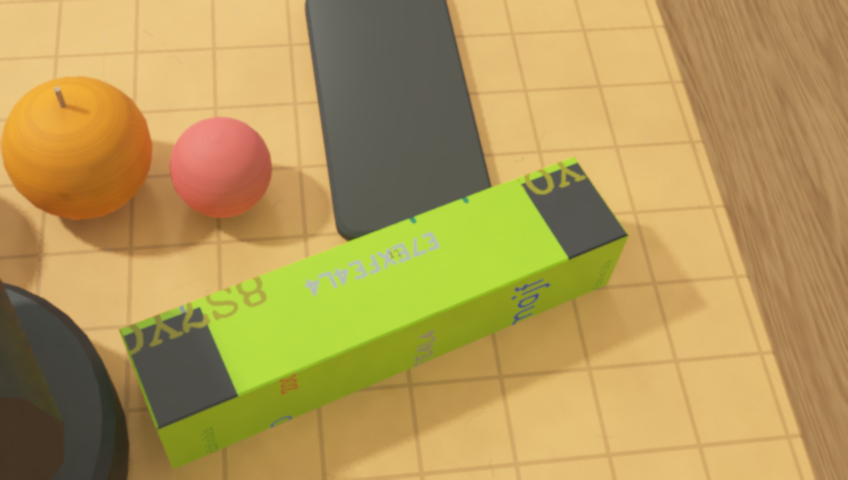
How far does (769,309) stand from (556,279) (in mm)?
1041

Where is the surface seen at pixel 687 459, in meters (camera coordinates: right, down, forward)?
(0.104, 0.086, 0.404)

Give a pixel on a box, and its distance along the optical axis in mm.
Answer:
(370, 308), 384 mm

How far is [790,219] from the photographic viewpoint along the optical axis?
1447 millimetres

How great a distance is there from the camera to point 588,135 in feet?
1.598

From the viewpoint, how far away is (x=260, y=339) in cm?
37.4

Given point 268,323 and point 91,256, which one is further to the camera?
point 91,256

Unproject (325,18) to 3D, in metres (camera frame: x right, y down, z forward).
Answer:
(-0.048, -0.109, 0.505)

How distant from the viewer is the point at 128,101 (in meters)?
0.425

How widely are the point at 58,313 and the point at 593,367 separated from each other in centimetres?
21.1

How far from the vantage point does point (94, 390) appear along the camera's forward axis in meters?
0.366

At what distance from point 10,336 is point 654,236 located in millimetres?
282

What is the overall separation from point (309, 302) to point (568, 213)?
0.361 feet

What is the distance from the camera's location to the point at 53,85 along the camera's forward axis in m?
0.415

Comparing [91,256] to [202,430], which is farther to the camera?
[91,256]

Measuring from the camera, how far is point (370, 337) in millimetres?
377

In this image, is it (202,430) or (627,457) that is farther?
(627,457)

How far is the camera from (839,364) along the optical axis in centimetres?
133.0
